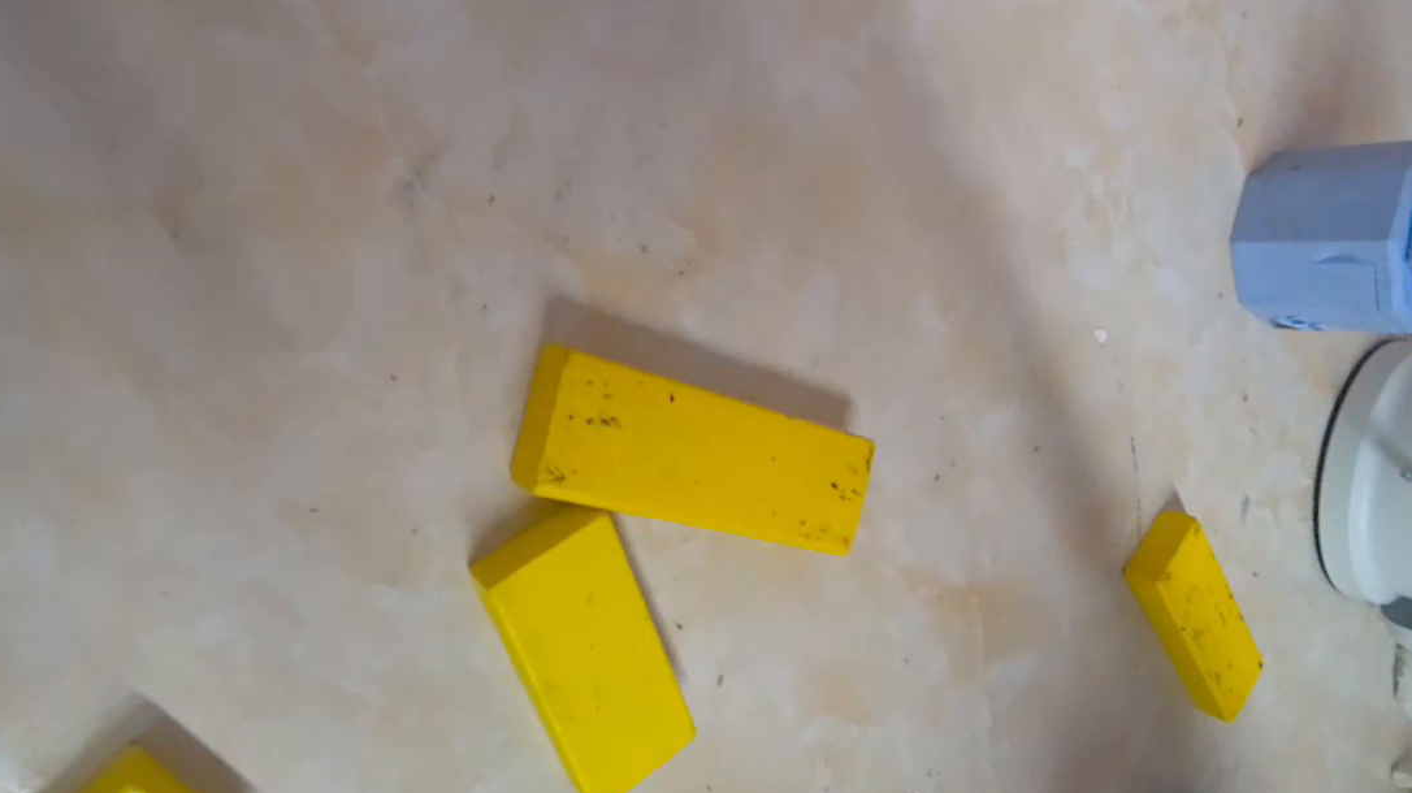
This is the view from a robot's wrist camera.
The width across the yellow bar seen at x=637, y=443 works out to 3 centimetres.
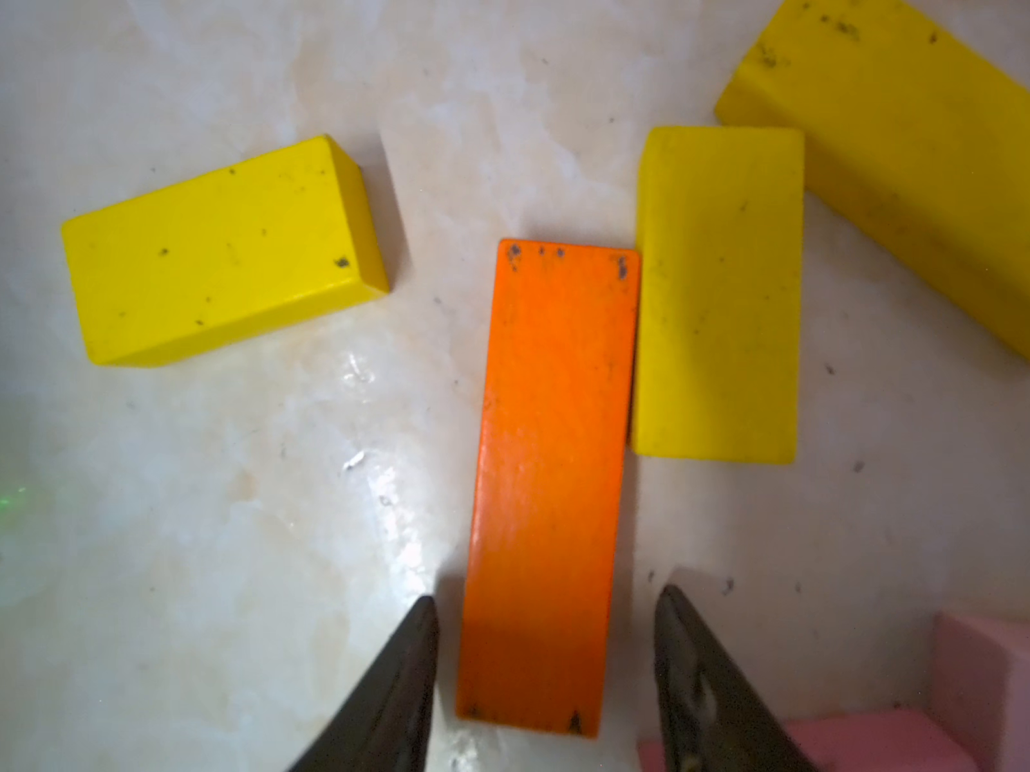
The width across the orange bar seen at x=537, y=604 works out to 3 centimetres.
